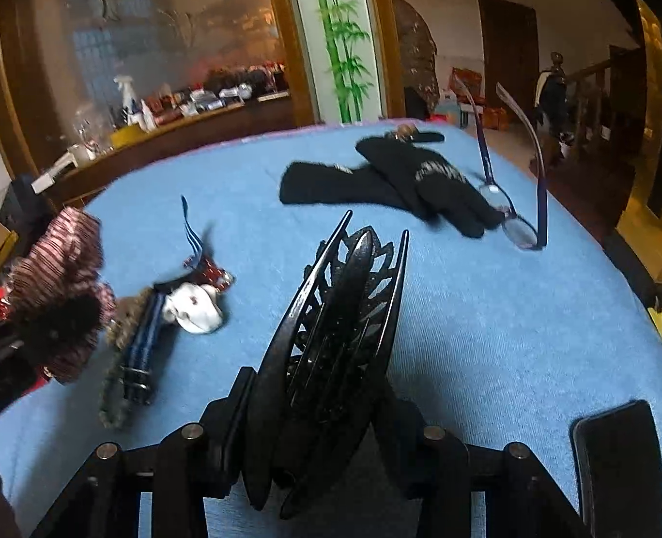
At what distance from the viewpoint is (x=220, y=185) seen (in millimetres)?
427

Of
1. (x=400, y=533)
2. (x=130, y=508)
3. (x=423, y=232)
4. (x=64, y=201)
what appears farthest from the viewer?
(x=64, y=201)

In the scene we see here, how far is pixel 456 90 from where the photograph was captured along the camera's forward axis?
334.3cm

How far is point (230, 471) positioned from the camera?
6.3 cm

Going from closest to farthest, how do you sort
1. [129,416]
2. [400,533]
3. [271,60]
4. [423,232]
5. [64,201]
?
[400,533], [129,416], [423,232], [271,60], [64,201]

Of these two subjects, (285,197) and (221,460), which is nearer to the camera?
(221,460)

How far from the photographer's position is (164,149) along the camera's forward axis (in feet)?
2.461

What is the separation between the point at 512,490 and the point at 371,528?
84mm

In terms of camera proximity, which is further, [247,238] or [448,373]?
[247,238]

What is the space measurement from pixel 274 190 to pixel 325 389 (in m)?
0.325

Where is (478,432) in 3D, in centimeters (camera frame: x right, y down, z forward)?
(7.9, 8.3, 12.5)

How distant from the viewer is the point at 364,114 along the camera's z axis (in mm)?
871

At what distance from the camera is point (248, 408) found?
8.7 centimetres

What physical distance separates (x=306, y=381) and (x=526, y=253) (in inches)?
9.24

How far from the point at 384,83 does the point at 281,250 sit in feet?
2.229

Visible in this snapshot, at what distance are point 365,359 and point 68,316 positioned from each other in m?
0.150

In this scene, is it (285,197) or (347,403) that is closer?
(347,403)

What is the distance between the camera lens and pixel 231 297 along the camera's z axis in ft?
0.752

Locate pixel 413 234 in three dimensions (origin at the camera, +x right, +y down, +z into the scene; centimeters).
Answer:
(7.6, -3.3, 26.7)

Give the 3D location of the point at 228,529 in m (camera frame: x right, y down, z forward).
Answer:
(-0.048, 0.126, 0.097)

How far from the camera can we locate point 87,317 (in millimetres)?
120

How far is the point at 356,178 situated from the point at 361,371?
271 millimetres

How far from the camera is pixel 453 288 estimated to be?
209 mm
